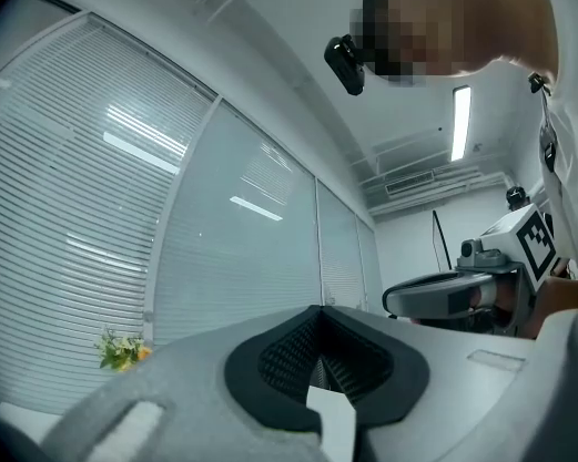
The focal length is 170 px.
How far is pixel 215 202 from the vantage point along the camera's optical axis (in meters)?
0.80

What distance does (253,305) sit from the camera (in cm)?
80.6

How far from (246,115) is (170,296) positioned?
46.84 inches

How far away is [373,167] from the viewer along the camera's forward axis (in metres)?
2.80

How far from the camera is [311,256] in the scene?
128.6 cm

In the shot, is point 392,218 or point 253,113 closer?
point 253,113

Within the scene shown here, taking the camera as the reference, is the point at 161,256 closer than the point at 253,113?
Yes

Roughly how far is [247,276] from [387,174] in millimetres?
3265

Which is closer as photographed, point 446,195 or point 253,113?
point 253,113

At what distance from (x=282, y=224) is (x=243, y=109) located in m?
0.89

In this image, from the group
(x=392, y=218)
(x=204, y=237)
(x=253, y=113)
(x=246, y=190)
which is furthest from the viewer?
(x=392, y=218)

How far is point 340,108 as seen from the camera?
1.82 m

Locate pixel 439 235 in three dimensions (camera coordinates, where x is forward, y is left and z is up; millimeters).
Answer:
(838, -985, -35)

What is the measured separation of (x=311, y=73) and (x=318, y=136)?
0.80 meters

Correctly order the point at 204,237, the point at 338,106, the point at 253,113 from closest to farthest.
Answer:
1. the point at 204,237
2. the point at 253,113
3. the point at 338,106

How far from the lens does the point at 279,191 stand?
118.7 centimetres

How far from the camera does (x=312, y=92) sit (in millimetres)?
1814

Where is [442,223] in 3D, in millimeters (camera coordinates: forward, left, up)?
(2442, -2942, 141)

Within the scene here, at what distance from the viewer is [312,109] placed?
6.678 ft

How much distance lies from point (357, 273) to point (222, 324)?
1.74 metres

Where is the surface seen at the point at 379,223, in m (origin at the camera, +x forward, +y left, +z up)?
(3.250, -1.943, 0.165)

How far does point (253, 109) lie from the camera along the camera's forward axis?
1149mm

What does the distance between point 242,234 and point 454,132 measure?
98.46 inches
